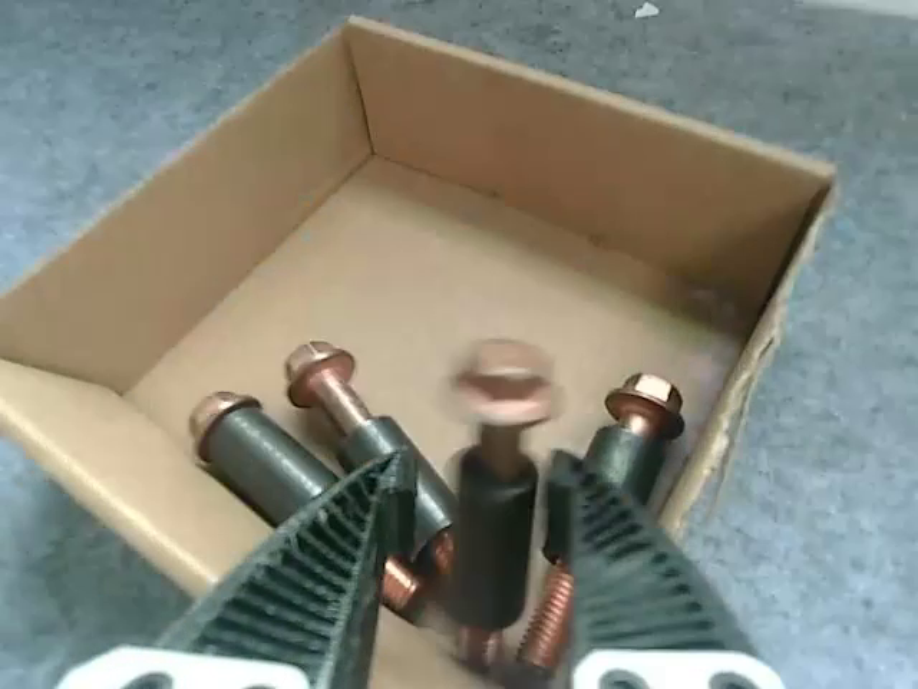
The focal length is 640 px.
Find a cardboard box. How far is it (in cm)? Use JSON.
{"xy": [416, 197], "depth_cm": 23.0}
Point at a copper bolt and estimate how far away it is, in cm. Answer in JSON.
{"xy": [320, 369], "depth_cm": 17.2}
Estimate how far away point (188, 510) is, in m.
0.13
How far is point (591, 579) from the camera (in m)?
0.09
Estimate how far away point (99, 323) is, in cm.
17.6
